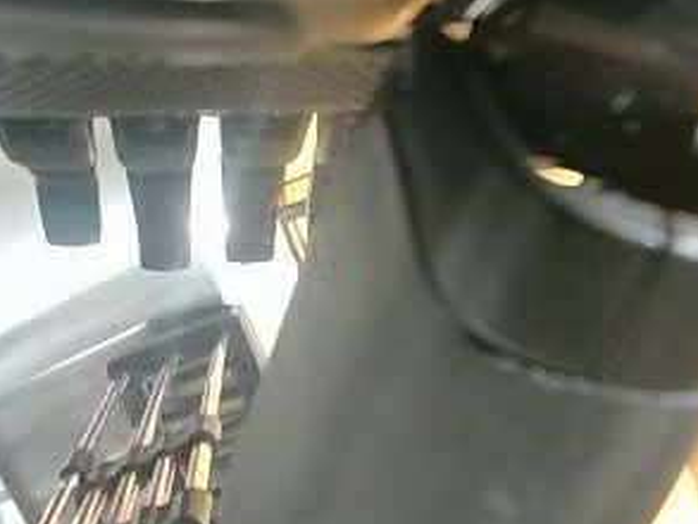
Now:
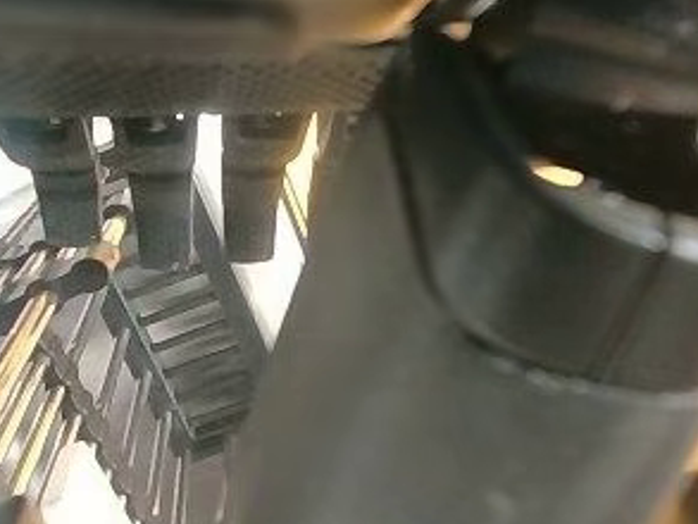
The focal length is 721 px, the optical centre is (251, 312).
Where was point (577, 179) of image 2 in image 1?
on the gripper
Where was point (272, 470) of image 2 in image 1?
on the gripper
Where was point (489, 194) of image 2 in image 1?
on the gripper
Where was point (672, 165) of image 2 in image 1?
on the gripper
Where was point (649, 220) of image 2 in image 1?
on the gripper
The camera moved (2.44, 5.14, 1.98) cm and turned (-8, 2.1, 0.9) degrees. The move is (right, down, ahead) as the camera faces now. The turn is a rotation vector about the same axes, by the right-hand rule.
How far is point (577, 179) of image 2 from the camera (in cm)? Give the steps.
Same point in image 1: it moves with the camera, so can't triangulate
Depth ≈ 4.2 cm
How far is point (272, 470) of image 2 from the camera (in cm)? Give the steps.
Same point in image 1: it moves with the camera, so can't triangulate
Depth ≈ 6.3 cm
